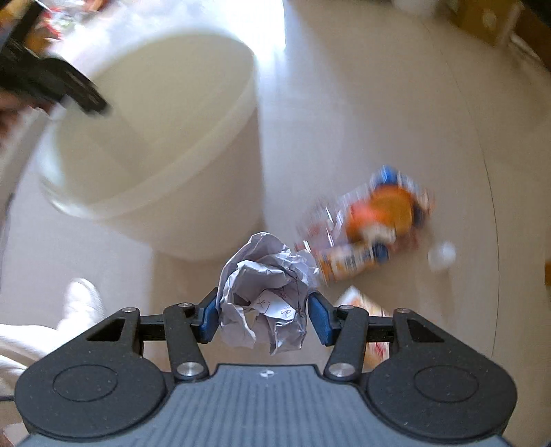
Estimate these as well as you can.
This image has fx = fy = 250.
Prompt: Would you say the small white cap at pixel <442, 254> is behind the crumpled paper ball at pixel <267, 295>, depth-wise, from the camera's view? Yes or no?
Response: yes

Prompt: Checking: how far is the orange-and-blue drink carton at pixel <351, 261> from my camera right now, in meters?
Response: The orange-and-blue drink carton at pixel <351, 261> sits about 0.350 m away.

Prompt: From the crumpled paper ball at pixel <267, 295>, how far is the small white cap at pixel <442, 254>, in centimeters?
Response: Roughly 36.4 cm.

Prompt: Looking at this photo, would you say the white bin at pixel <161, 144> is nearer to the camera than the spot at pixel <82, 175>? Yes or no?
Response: no

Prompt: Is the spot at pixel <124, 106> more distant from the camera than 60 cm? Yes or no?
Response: no

